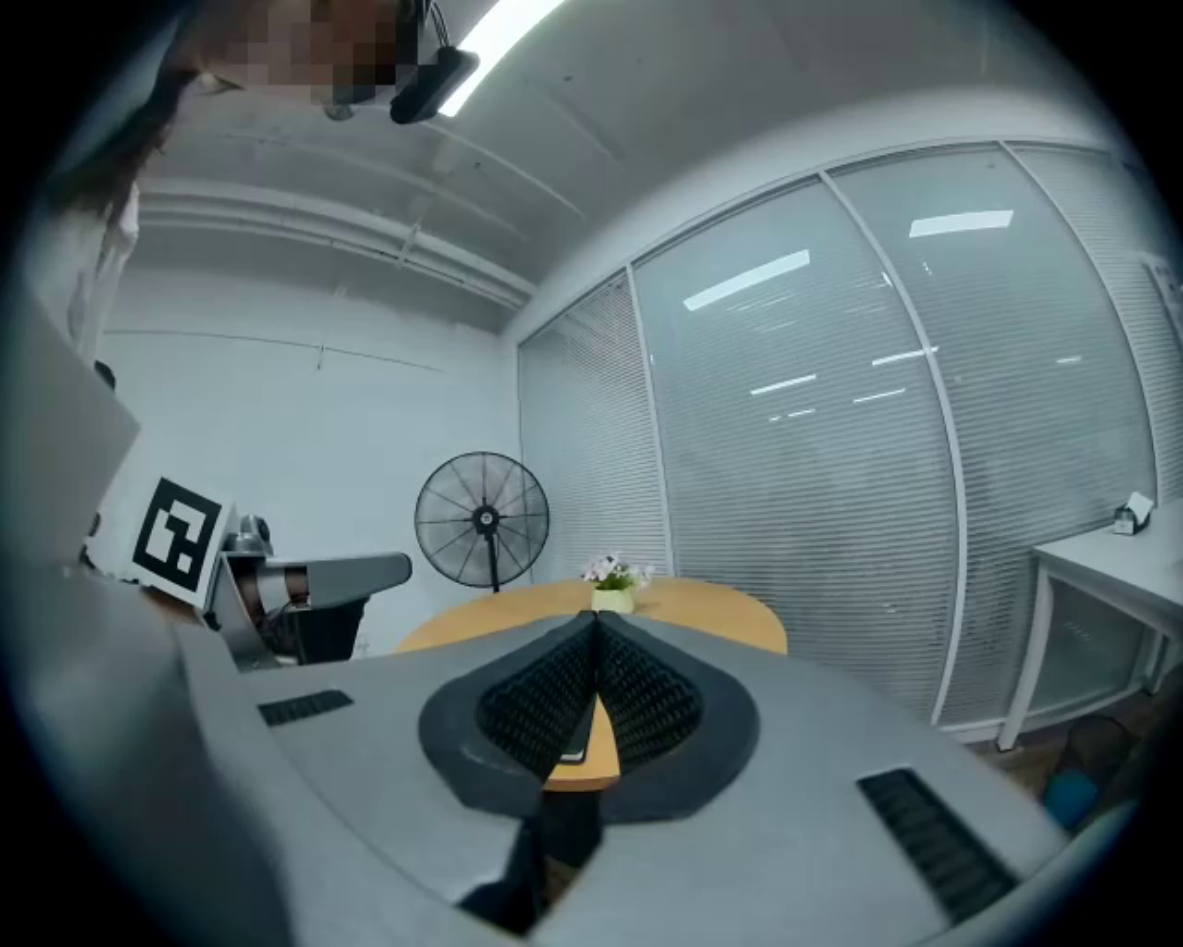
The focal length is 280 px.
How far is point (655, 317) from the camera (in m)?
1.277
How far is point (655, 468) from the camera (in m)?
1.263
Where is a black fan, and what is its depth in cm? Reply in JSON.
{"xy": [483, 515], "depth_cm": 155.4}
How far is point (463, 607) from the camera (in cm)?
86.1
